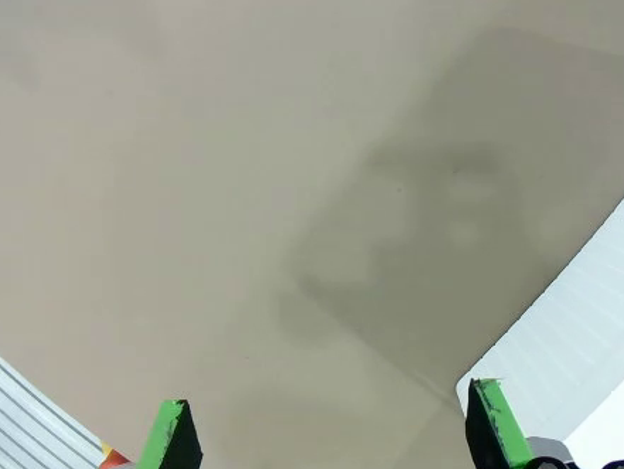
The spot at pixel (238, 180) has a depth from the camera of 331 mm.
The distance between the lens and the spot at pixel (545, 210) is 325 mm.
Measured from the camera, the spot at pixel (270, 458) is 371 mm away.
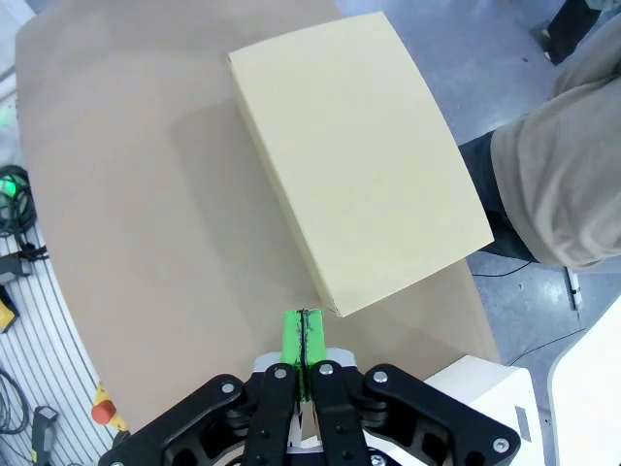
The spot at pixel (94, 393) has a depth from the camera of 559 mm.
The distance between the lens and the spot at pixel (537, 364) is 1430 mm.
Measured from the camera, the spot at pixel (361, 67) is 388 mm away.
